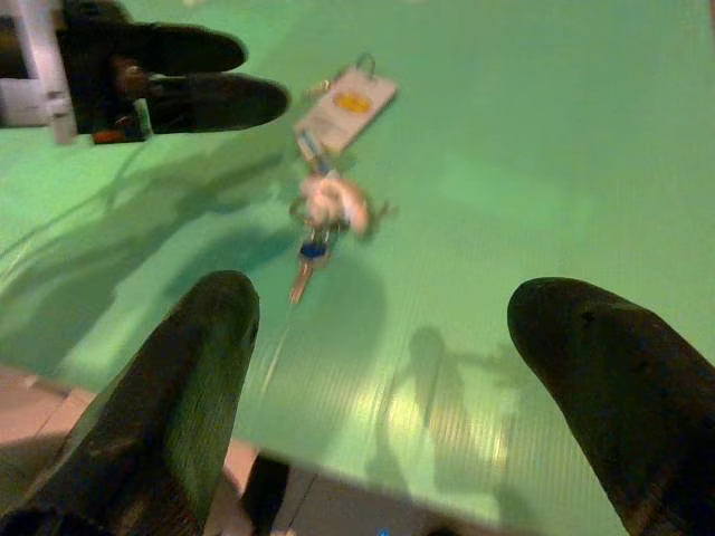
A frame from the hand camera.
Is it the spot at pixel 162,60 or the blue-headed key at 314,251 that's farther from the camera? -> Out of the spot at pixel 162,60 and the blue-headed key at 314,251, the one further from the camera is the blue-headed key at 314,251.
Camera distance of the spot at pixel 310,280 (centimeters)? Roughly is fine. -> The spot at pixel 310,280 has a depth from the camera of 28 cm.
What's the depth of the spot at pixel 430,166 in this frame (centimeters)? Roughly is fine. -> The z-distance from the camera to the spot at pixel 430,166 is 31 cm.
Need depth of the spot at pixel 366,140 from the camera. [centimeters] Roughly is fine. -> The spot at pixel 366,140 appears at a camera distance of 33 cm.
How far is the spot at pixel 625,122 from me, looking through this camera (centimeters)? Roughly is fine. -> The spot at pixel 625,122 sits 30 cm from the camera.
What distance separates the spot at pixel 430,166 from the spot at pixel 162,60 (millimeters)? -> The spot at pixel 162,60 lies at a distance from the spot at pixel 430,166 of about 175 mm.
